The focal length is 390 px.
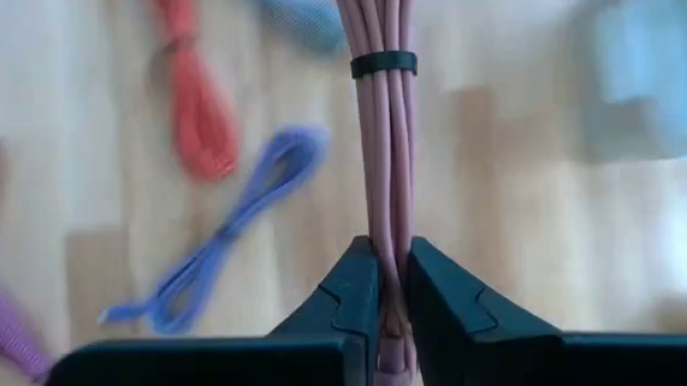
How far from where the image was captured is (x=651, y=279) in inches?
11.24

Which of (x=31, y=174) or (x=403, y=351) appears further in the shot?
(x=31, y=174)

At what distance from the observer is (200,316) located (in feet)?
0.855

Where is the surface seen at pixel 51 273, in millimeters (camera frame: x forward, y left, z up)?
(255, 187, -52)

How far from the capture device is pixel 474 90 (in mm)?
283

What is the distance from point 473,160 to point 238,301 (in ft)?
0.627

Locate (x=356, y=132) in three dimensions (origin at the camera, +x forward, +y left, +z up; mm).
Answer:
(275, -10, 43)

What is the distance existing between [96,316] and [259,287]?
104 mm

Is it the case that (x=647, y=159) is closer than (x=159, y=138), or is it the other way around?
(x=159, y=138)

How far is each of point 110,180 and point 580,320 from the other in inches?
13.55

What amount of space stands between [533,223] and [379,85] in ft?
0.767

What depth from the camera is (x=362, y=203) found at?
27.2 cm

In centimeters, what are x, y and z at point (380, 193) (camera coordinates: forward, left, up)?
(9.7, -0.9, 0.0)

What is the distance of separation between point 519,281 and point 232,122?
0.233 metres

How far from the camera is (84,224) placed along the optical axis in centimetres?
25.8

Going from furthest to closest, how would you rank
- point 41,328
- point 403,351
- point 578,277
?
point 578,277, point 41,328, point 403,351

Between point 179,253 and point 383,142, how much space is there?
21.0 centimetres

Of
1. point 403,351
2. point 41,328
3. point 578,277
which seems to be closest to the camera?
point 403,351

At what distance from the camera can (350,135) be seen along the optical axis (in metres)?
0.274

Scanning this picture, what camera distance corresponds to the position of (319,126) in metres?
0.273

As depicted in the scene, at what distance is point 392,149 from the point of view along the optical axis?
98 millimetres

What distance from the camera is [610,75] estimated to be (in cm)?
28.7

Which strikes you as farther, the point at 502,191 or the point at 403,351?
the point at 502,191
